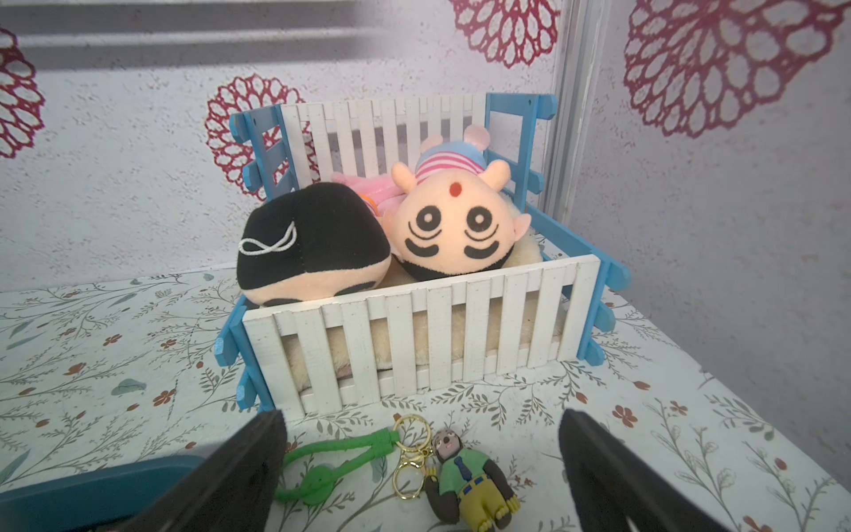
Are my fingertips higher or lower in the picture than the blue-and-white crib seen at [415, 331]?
Lower.
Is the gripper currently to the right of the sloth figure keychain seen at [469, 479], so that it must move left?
No.
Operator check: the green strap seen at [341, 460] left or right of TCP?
Left.
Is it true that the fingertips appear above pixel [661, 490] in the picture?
Yes.
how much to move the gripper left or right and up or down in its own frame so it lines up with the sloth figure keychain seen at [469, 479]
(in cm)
2.9 cm to the right / 10.9 cm down.
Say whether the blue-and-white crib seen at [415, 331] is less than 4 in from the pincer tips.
No.
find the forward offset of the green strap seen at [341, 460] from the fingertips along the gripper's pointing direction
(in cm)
~7.1 cm.
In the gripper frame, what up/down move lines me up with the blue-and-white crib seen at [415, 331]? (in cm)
6.5 cm down.
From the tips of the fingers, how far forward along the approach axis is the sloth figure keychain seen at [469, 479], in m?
~0.047 m.
